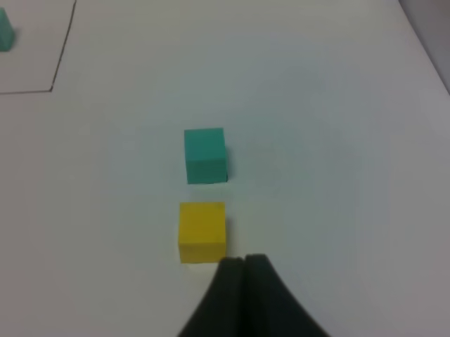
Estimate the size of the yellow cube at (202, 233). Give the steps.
Physical span ≈ 5.3 cm
Opposite edges: (202, 203), (202, 262)
Span in pixels = 262 − 203 = 59 px
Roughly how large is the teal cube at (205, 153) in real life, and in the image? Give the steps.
Physical span ≈ 5.5 cm
Opposite edges: (204, 129), (207, 183)
Span in pixels = √((207 − 204)² + (183 − 129)²) = 54 px
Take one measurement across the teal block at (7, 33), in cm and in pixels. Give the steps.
Physical span ≈ 4.5 cm
Opposite edges: (7, 15), (7, 50)
Span in pixels = 50 − 15 = 35 px
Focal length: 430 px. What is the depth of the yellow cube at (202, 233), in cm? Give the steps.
Distance = focal length × physical span / span in pixels = 430 × 5.3 / 59 = 38.6 cm
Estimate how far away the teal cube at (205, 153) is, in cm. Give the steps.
Distance = focal length × physical span / span in pixels = 430 × 5.5 / 54 = 43.8 cm
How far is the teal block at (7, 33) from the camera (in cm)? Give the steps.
Distance = focal length × physical span / span in pixels = 430 × 4.5 / 35 = 55.3 cm
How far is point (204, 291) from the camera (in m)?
0.37
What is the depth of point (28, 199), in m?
0.42
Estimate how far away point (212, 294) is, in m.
0.09
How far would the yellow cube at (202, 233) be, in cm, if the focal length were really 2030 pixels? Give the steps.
Distance = focal length × physical span / span in pixels = 2030 × 5.3 / 59 = 182.4 cm
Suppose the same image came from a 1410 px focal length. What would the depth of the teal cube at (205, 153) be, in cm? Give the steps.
Distance = focal length × physical span / span in pixels = 1410 × 5.5 / 54 = 143.6 cm
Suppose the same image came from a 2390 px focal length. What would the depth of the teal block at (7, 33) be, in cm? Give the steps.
Distance = focal length × physical span / span in pixels = 2390 × 4.5 / 35 = 307.3 cm
